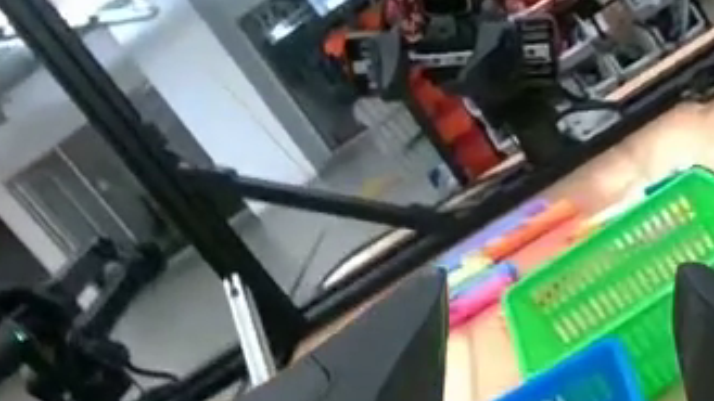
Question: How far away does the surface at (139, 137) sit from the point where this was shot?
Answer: roughly 78.2 centimetres

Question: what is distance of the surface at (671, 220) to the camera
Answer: roughly 42.4 centimetres

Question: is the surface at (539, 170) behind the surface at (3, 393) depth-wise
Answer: nope

